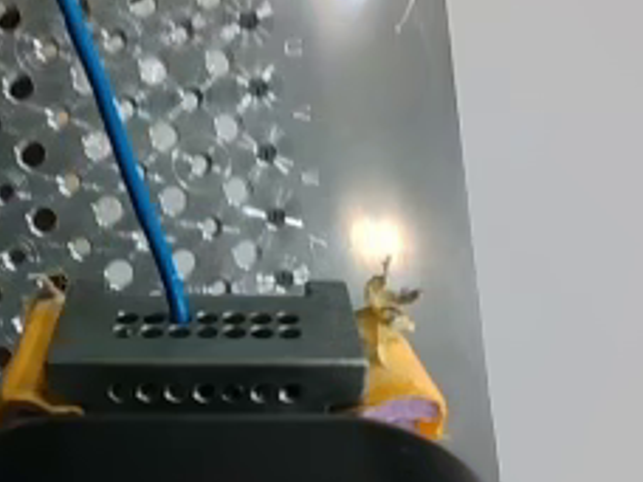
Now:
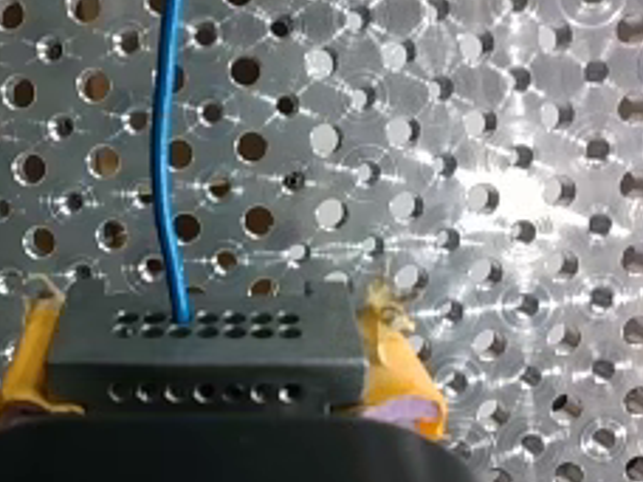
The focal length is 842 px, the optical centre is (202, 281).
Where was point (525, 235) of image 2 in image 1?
hidden
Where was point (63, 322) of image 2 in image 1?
on the gripper
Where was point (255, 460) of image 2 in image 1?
on the gripper
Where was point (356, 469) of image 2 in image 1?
on the gripper
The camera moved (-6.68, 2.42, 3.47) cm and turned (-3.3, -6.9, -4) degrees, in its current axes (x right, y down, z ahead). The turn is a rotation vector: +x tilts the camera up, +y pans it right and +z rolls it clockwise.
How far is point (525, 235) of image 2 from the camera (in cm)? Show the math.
Match in image 1: hidden, so can't triangulate
Depth by eye ≈ 23.0 cm
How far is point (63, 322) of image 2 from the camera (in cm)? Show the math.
Match in image 1: it moves with the camera, so can't triangulate
Depth by eye ≈ 11.6 cm
